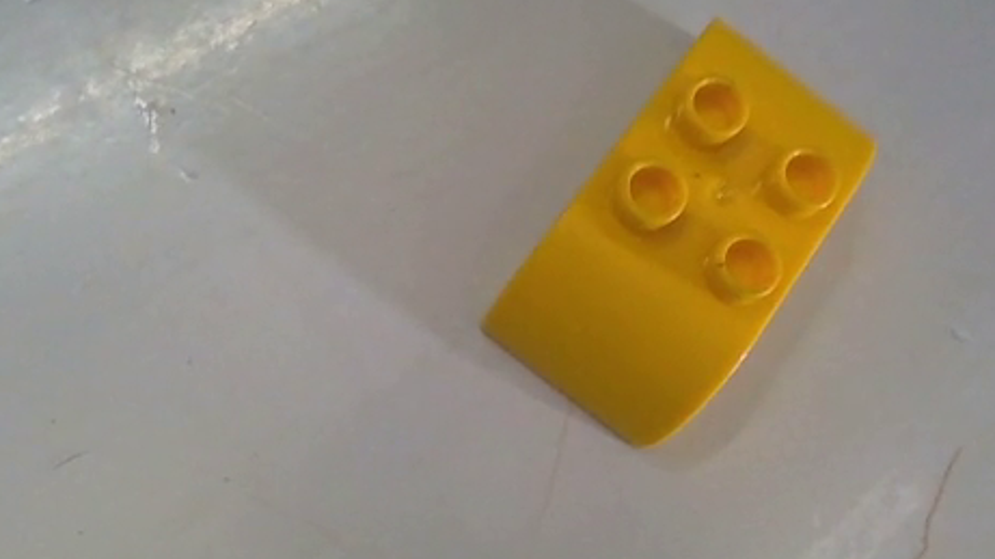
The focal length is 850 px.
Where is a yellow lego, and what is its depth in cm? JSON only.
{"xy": [668, 264], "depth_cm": 11.5}
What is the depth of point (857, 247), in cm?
14.1
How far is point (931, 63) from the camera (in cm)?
15.0
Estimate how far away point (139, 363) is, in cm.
12.0
